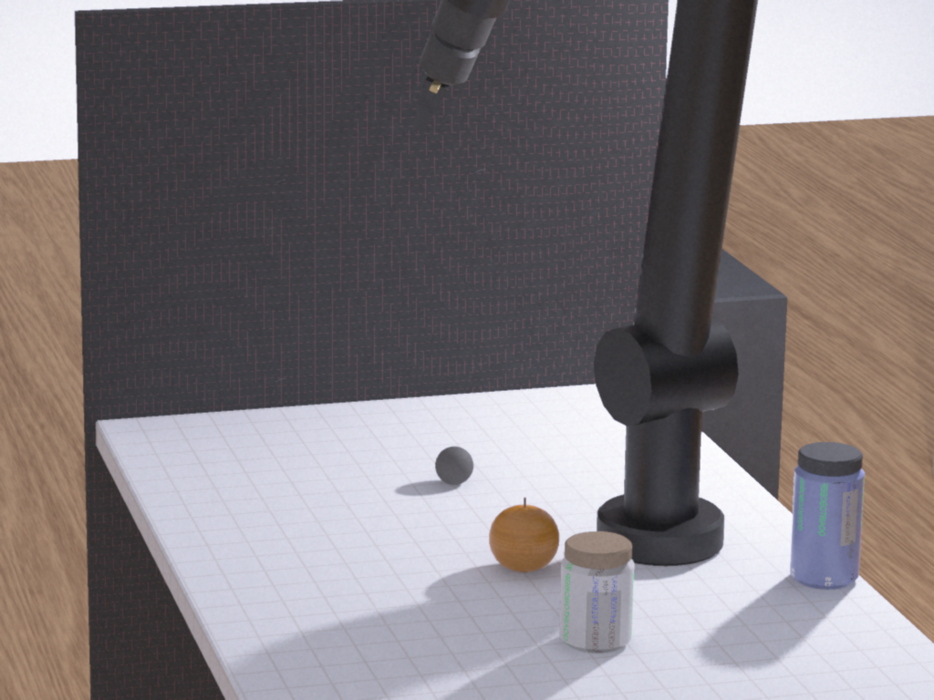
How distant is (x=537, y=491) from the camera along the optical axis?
3.15 m

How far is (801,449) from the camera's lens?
2898 millimetres

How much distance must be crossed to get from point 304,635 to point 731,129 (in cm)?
60.4

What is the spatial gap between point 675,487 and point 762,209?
4051mm

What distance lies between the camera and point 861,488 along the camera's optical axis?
288.8 centimetres

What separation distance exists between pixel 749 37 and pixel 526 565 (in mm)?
538

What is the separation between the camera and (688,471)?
9.719 ft

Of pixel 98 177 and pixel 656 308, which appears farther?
pixel 98 177

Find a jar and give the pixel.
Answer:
(596, 591)

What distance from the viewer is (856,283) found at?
6.39 metres

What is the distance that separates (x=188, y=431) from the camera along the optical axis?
3322 millimetres

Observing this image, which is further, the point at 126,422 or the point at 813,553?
the point at 126,422

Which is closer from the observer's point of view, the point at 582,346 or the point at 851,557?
the point at 851,557

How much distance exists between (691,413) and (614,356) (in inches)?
3.62

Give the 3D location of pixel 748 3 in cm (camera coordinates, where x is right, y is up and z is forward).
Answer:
(25.3, 31.2, 278.0)

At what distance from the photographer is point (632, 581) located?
2.75 meters

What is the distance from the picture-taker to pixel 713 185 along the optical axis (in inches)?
112.05

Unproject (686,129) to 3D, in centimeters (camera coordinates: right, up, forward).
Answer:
(20.1, 20.1, 282.3)
